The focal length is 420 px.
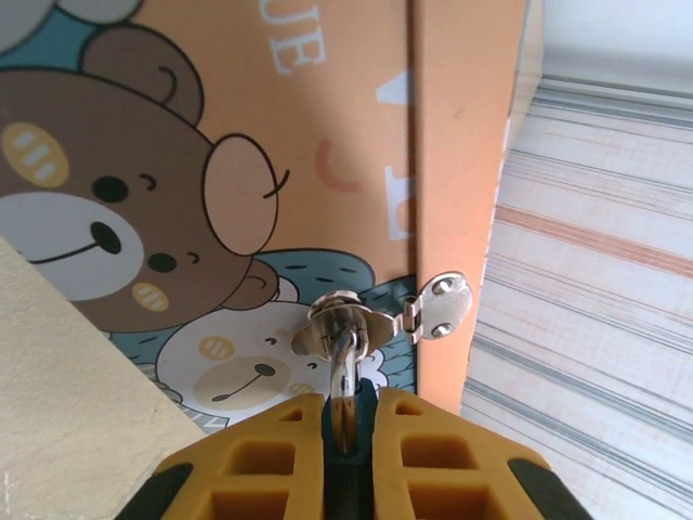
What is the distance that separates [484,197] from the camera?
71 millimetres

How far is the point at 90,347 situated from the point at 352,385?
15.1 cm

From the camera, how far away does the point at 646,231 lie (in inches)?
25.87

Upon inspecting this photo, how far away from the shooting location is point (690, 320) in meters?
0.611

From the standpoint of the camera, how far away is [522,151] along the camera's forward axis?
0.761 meters

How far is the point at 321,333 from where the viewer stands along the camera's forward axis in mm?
86

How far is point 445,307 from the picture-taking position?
0.089m

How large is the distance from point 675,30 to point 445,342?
797mm

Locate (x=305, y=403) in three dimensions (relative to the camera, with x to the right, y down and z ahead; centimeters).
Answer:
(-0.7, 2.9, 8.5)

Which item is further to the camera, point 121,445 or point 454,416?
point 121,445

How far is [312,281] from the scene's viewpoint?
82 millimetres

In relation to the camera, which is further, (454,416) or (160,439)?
(160,439)

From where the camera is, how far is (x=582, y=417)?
0.637m

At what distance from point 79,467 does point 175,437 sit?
5.6 cm

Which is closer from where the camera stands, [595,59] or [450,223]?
[450,223]

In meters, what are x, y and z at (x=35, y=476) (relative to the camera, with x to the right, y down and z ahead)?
(-0.130, 0.093, 0.178)

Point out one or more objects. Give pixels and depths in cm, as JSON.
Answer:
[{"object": "tiny dark teal padlock", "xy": [348, 492], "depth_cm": 6.4}]

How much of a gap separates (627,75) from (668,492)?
0.649 m
